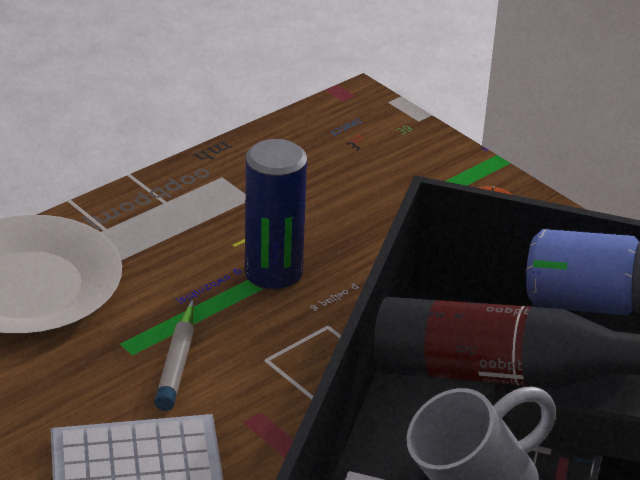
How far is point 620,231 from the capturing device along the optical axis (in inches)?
53.73

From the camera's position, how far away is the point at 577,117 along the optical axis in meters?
1.863

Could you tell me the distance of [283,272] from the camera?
1.445 meters

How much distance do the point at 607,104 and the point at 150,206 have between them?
565 mm

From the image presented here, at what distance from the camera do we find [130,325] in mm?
1415

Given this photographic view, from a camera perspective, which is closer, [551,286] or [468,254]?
[551,286]

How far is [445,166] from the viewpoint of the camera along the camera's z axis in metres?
1.629

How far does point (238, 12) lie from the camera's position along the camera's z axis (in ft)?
10.249

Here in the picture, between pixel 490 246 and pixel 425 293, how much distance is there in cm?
8.3

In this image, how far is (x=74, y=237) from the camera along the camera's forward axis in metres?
1.491

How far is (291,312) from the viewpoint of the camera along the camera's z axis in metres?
1.437

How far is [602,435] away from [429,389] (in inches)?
7.86

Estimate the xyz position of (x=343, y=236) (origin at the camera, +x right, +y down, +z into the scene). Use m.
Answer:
(0.022, -0.003, 1.529)

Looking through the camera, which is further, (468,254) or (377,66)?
(377,66)

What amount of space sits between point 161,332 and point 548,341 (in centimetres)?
37.3

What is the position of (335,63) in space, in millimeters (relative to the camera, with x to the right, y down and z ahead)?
(29, -325, 2985)
